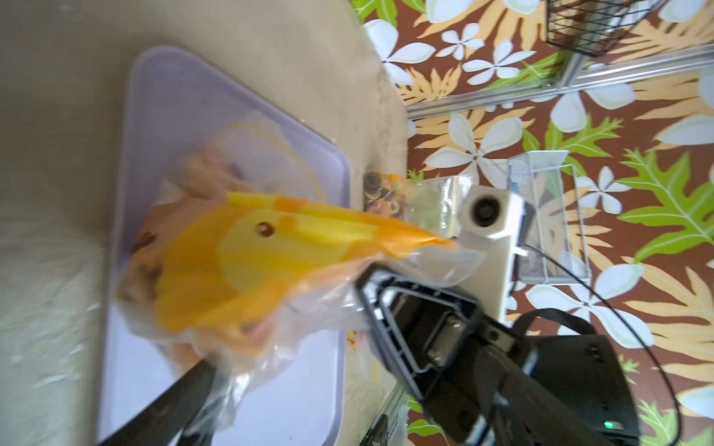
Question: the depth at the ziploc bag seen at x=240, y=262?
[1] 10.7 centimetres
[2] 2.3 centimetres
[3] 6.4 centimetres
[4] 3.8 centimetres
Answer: 1

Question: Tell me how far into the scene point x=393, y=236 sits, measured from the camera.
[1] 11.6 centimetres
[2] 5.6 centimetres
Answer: 1

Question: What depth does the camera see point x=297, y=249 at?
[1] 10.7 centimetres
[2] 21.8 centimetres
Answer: 1

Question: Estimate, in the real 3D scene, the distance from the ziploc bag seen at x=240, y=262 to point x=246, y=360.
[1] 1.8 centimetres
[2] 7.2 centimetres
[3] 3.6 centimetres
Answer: 3

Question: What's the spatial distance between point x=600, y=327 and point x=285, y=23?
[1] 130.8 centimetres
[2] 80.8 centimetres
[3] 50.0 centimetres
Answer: 2

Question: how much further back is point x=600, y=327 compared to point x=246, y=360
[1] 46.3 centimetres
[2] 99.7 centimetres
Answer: 1

